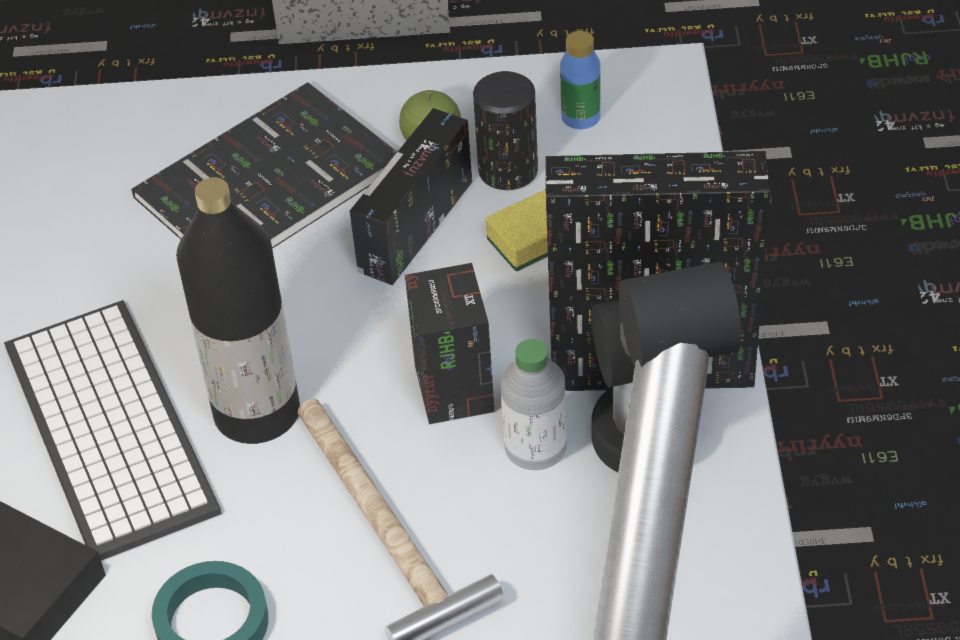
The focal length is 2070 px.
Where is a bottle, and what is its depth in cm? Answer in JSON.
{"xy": [533, 408], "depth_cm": 193.4}
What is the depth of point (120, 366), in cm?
209.7
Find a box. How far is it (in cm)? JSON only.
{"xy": [650, 235], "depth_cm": 189.8}
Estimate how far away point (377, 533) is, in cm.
194.6
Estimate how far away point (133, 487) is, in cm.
199.3
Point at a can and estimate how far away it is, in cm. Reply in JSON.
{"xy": [506, 130], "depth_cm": 218.9}
